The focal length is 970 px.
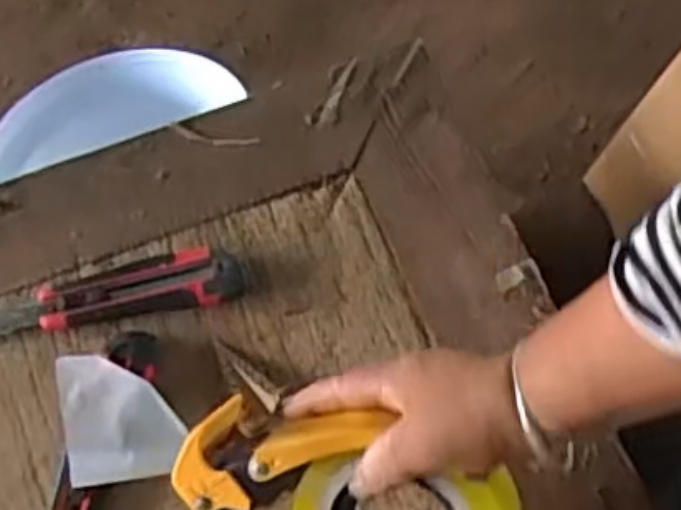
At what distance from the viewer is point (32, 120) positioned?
1010 millimetres

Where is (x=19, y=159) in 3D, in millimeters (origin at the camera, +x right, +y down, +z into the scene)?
(-342, -101, 1015)

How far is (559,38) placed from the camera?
1.498 metres

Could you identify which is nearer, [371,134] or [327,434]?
[327,434]

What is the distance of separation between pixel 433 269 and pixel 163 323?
0.183 metres

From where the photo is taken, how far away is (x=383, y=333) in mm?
644

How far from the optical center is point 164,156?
0.679m

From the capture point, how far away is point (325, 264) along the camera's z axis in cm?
65.7

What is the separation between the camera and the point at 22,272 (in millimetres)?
653

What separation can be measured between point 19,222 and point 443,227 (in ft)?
0.958

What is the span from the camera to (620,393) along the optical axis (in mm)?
422

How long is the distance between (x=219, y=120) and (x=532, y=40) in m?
0.897

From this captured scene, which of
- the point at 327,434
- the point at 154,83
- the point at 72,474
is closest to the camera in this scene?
the point at 327,434

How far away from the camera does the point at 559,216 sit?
1334 mm

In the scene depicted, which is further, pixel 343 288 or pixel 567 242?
pixel 567 242

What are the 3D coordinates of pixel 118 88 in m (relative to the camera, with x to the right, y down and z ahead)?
(-0.245, -0.184, 1.057)

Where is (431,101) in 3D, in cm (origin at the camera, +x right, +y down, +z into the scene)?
(6.6, -11.1, 69.8)

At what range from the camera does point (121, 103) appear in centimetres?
106.8

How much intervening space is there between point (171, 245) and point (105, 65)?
44.9 cm

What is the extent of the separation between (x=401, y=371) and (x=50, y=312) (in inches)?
10.29

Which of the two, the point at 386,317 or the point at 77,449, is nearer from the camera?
the point at 77,449

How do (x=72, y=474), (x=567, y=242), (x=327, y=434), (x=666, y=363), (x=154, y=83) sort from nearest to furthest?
1. (x=666, y=363)
2. (x=327, y=434)
3. (x=72, y=474)
4. (x=154, y=83)
5. (x=567, y=242)

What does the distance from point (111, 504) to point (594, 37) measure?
1170 millimetres
